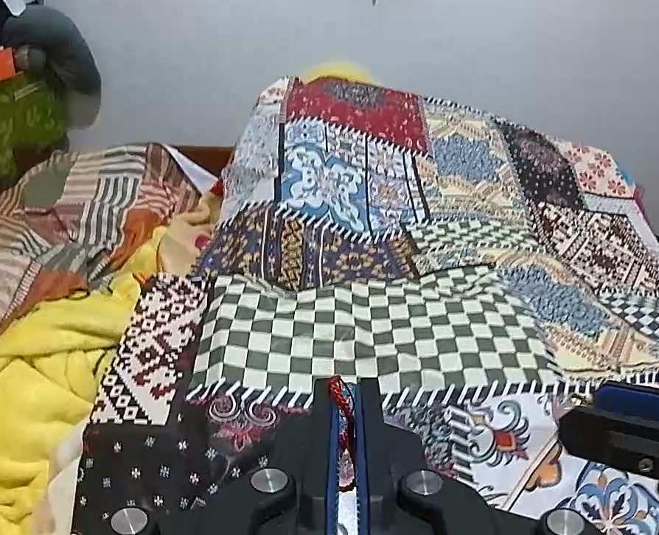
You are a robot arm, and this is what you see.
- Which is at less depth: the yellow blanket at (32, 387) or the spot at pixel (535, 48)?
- The yellow blanket at (32, 387).
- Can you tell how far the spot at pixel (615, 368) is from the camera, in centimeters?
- 30.1 centimeters.
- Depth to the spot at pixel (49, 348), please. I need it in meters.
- 0.338 meters.
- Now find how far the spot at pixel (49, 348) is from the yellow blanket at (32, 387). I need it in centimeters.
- 4.1 centimeters.
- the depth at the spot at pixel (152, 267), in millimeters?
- 531 millimeters.
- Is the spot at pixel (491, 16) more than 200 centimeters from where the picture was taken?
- No.
